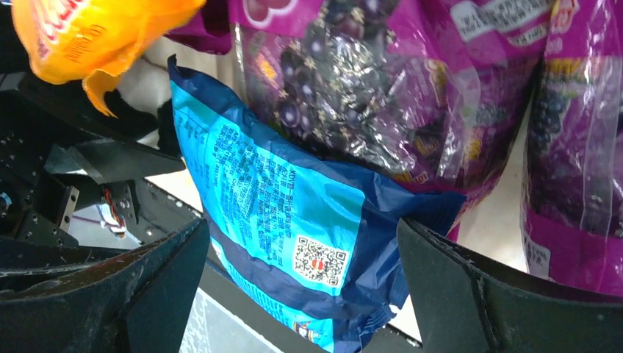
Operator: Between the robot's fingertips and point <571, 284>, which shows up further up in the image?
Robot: the robot's fingertips
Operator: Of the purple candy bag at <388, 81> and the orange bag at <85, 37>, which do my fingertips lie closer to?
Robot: purple candy bag
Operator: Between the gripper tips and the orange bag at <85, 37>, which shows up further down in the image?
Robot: the gripper tips
